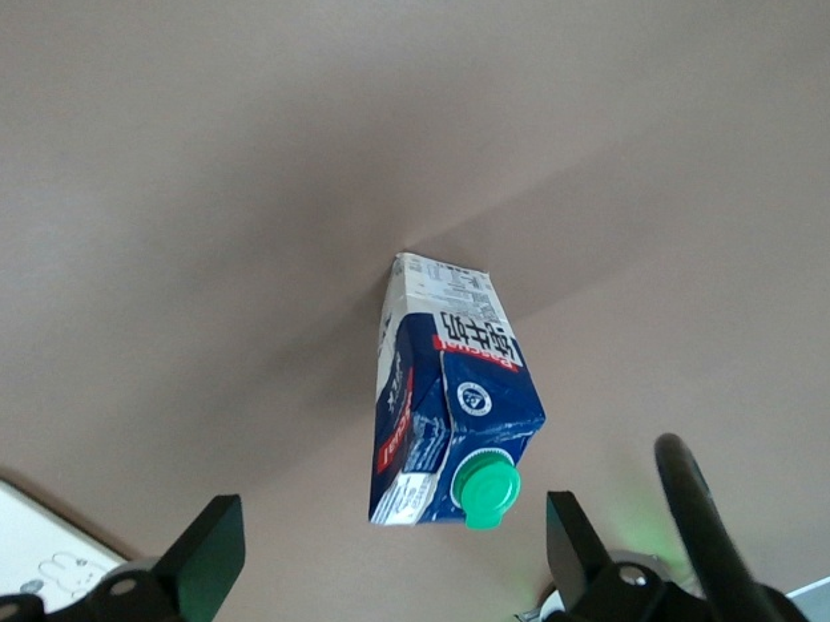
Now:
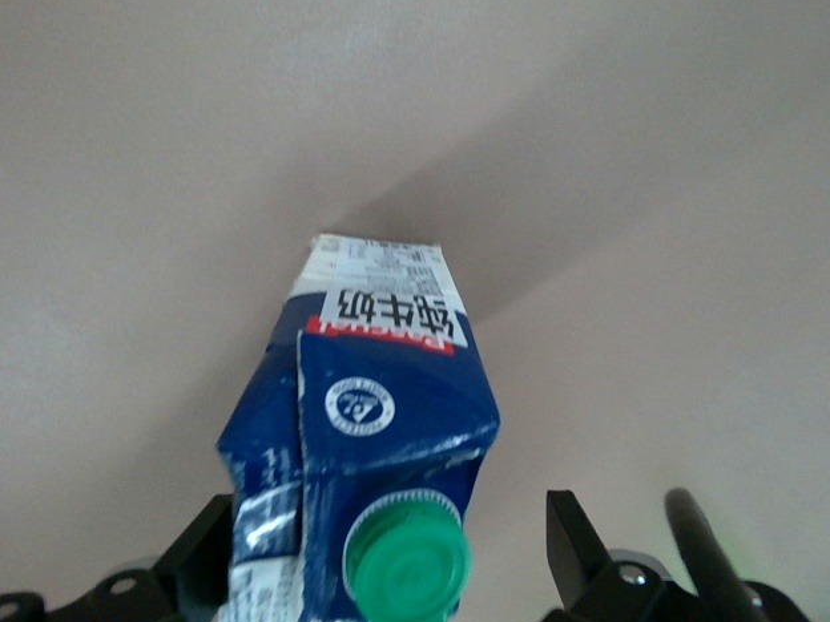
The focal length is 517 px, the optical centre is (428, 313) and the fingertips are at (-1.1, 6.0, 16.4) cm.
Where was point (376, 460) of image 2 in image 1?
[483, 430]
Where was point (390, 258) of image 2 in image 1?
[458, 282]
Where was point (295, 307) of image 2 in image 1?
[414, 322]
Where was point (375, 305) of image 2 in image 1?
[466, 329]
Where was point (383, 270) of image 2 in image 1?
[456, 294]
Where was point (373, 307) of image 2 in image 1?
[465, 331]
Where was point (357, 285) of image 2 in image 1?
[445, 307]
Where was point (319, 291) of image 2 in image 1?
[427, 312]
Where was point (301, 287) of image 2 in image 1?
[411, 305]
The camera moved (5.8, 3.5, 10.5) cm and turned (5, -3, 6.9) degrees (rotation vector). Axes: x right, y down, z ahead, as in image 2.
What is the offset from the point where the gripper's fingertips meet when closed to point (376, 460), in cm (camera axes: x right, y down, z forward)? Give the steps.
In image 1: (483, 430)
Lens distortion: small
With the camera's turn undone = (483, 430) rotated by (-5, 3, -6.9) degrees = (529, 470)
Disparity in x = 529 - 376 = 153 px
Pixels from centre = 529 - 428 = 101 px
Depth = (focal length * move right - pixels from centre * move ahead) / disparity = (517 * 5.8 - 101 * 10.5) / 153 = (2998.6 - 1060.5) / 153 = 1938.1 / 153 = 12.7 cm
Right of the camera = (x - centre x) * depth / focal length = (376 - 428) * 12.7 / 517 = -1.3 cm
Down from the camera = (y - centre y) * depth / focal length = (460 - 313) * 12.7 / 517 = 3.6 cm
From the fingertips = (right, down, depth) - fingertips = (-1.3, 3.6, 12.7) - (-1.1, 6.0, 16.4) = (-0.2, -2.4, -3.7) cm
Between the fingers? no
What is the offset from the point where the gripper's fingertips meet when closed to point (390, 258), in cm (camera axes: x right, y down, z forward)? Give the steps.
In image 1: (458, 282)
Lens distortion: small
With the camera's turn undone = (458, 282) rotated by (-5, 3, -6.9) degrees = (484, 322)
Disparity in x = 484 - 390 = 94 px
Pixels from centre = 484 - 428 = 56 px
Depth = (focal length * move right - pixels from centre * move ahead) / disparity = (517 * 5.8 - 56 * 10.5) / 94 = (2998.6 - 588) / 94 = 2410.6 / 94 = 25.6 cm
Right of the camera = (x - centre x) * depth / focal length = (390 - 428) * 25.6 / 517 = -1.9 cm
Down from the camera = (y - centre y) * depth / focal length = (258 - 313) * 25.6 / 517 = -2.7 cm
From the fingertips = (right, down, depth) - fingertips = (-1.9, -2.7, 25.6) - (-1.1, 6.0, 16.4) = (-0.8, -8.7, 9.2) cm
Between the fingers? no
